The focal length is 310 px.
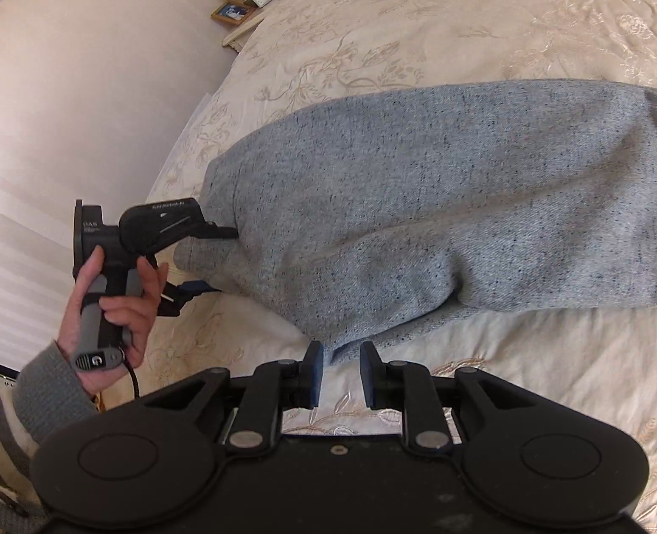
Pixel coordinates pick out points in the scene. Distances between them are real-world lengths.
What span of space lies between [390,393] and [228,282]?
9.32 inches

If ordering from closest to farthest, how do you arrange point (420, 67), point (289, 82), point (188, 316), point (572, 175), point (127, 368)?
point (572, 175) < point (127, 368) < point (420, 67) < point (188, 316) < point (289, 82)

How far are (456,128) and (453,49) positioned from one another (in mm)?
123

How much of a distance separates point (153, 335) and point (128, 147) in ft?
3.513

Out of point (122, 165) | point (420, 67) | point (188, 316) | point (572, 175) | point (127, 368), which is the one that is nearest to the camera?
point (572, 175)

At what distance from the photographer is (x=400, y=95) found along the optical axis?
26.1 cm

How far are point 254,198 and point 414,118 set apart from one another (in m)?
0.168

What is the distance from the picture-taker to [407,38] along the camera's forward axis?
0.994 feet

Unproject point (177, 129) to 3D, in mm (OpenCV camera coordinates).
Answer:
(-688, -621, 1225)

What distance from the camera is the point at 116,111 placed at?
0.979 meters

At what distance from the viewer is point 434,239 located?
0.198 m

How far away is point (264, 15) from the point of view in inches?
43.85

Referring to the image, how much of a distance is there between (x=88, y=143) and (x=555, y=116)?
1381 millimetres

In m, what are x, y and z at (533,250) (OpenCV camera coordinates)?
(0.123, -0.010, 0.162)

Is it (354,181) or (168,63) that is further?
(168,63)

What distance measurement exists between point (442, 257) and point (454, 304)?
31 mm

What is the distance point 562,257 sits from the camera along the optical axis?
0.150 meters

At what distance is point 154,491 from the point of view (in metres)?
0.037

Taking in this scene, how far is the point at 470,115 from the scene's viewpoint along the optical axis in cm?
21.7

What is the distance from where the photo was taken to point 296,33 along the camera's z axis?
0.517 metres

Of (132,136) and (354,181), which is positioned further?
(132,136)

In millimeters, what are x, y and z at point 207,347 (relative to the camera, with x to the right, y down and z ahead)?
(-121, 79, 292)

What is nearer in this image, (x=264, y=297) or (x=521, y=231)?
(x=521, y=231)
